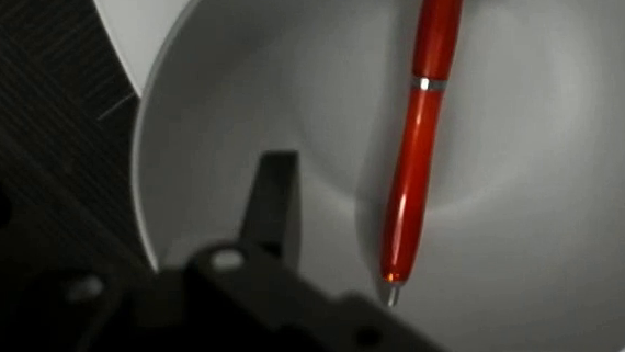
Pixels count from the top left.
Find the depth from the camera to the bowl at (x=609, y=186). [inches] Around 10.6 inches.
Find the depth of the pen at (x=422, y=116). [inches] Around 10.1 inches.
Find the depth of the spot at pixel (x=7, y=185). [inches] Around 44.9 inches.
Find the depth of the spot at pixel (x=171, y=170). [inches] Around 9.0 inches.
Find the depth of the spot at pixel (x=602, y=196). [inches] Around 10.7 inches.
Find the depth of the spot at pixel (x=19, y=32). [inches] Around 40.9 inches.
